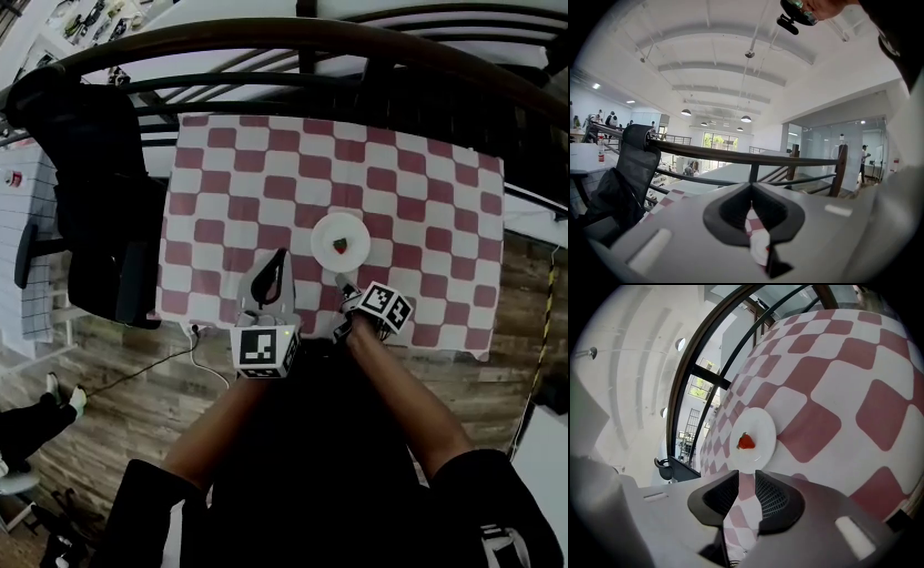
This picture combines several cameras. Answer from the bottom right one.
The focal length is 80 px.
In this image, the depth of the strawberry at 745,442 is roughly 17.9cm.
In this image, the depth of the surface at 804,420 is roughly 11.5cm.
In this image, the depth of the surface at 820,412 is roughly 9.7cm.
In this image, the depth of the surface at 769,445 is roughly 15.4cm.
